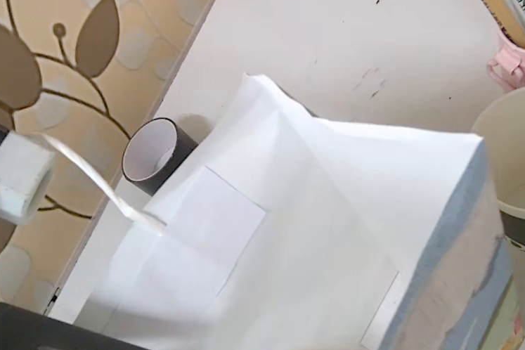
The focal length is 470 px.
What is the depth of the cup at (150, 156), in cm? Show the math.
Actual span ≈ 8.9 cm
Opposite edges: (129, 180), (177, 126)
Apparent span = √((177 − 129)² + (180 − 126)²) = 72 px
Distance from the camera = focal length × actual span ÷ apparent span = 470 × 8.9 ÷ 72 = 58.1 cm
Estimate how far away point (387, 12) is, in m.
0.541
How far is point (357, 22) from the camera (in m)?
0.557
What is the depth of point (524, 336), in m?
0.353
